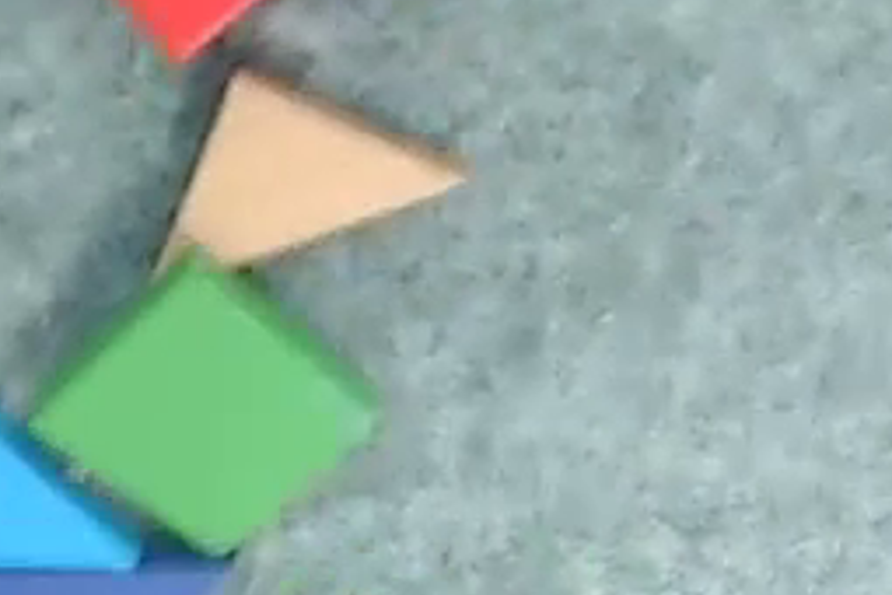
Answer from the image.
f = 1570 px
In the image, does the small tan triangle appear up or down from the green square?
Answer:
up
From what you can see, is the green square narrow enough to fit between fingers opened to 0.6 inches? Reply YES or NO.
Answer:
NO
